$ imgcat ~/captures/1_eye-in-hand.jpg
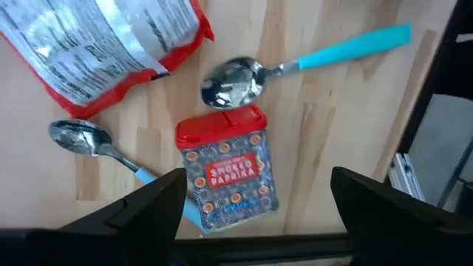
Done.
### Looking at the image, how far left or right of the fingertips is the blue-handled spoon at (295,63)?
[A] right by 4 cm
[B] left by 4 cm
A

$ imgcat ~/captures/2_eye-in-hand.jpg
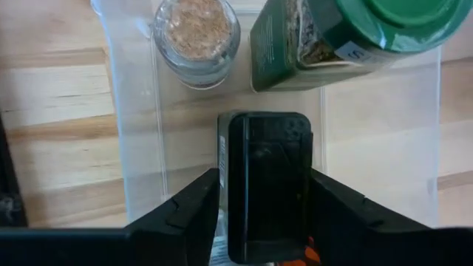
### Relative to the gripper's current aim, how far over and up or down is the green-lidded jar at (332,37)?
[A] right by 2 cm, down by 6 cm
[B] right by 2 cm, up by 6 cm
B

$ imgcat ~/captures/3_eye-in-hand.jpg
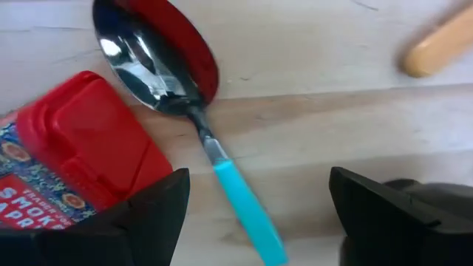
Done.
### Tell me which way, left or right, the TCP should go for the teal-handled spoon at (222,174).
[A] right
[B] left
B

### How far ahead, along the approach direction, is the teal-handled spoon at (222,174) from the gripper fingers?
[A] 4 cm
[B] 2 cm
B

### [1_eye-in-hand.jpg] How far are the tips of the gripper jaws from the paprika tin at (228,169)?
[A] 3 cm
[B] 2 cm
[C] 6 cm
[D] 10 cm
C

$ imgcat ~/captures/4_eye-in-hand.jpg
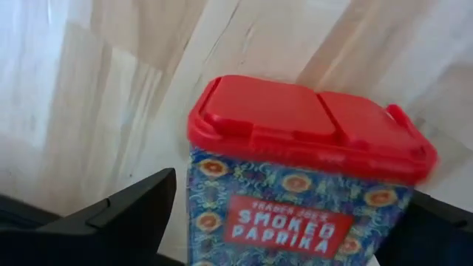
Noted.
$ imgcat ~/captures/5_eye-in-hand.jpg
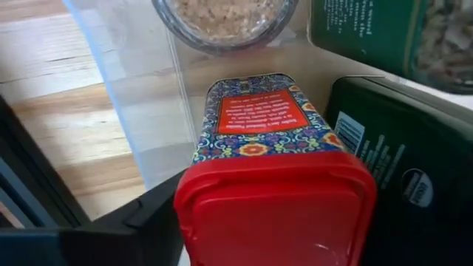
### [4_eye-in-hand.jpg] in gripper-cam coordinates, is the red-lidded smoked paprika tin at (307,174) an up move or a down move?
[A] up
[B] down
A

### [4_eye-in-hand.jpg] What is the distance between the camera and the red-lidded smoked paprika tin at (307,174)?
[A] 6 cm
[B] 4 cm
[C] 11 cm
A

